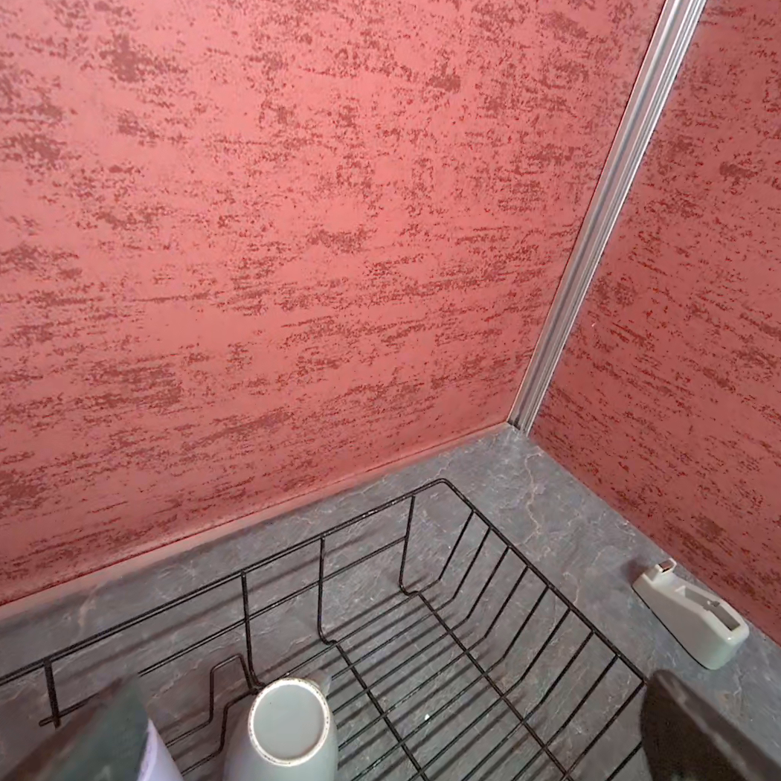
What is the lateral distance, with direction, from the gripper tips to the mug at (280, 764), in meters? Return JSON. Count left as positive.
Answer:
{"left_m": 0.067}
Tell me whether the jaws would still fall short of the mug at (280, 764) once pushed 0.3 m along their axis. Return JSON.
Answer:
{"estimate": false}
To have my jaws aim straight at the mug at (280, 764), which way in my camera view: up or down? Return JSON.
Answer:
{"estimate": "down"}
